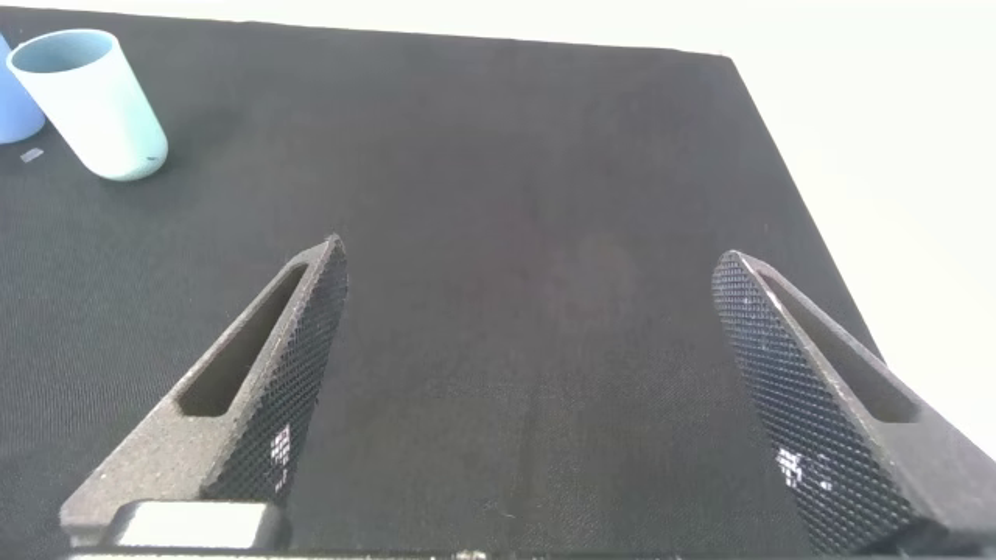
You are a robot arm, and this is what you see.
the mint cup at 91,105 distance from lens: 15 inches
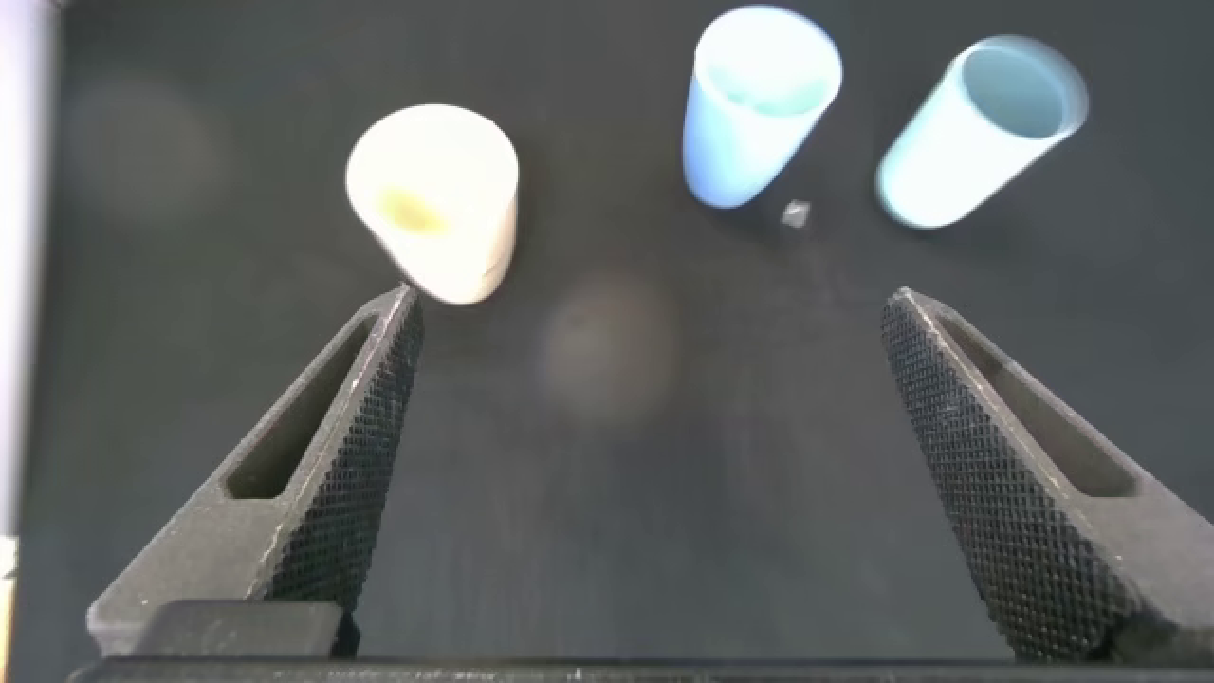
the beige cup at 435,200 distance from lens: 14 inches
